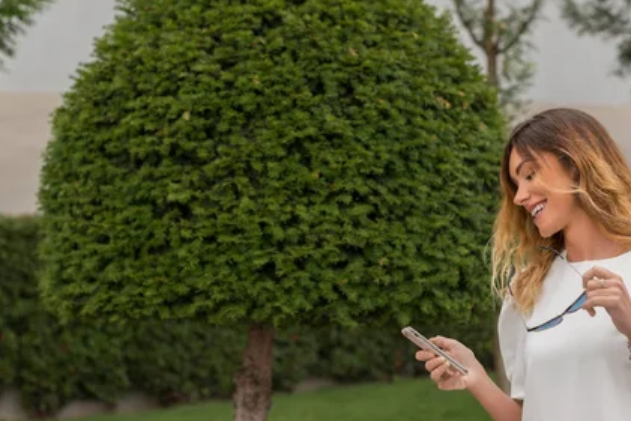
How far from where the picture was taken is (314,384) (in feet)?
40.8

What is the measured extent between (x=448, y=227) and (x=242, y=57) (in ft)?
3.58

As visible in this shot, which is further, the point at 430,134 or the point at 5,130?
the point at 5,130

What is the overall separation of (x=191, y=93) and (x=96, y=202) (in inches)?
25.3

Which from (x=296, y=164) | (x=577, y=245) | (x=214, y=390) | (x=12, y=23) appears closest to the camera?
(x=577, y=245)

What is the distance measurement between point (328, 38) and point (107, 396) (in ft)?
21.1

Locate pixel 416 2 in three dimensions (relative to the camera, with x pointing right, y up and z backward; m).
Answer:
(0.44, 0.91, -5.71)

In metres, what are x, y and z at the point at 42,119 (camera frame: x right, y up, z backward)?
(-2.62, 0.87, -12.62)

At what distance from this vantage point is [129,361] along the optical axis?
11180mm

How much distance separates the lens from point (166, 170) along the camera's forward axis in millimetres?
5289

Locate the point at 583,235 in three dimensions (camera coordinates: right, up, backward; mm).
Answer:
(595, -55, -2895)

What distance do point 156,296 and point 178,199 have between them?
1.33 ft

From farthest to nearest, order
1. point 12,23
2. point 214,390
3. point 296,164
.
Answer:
point 214,390, point 12,23, point 296,164

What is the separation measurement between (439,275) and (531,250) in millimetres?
2197

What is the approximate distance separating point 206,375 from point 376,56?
655 centimetres

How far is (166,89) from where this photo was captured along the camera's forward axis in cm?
540

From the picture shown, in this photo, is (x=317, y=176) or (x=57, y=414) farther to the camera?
(x=57, y=414)

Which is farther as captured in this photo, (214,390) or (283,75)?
(214,390)

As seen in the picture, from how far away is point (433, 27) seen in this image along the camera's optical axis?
5.66m

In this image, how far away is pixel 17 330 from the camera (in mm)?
10742

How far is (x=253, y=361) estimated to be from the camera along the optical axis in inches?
240

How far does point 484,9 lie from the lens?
9.65 m

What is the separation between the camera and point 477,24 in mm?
9707
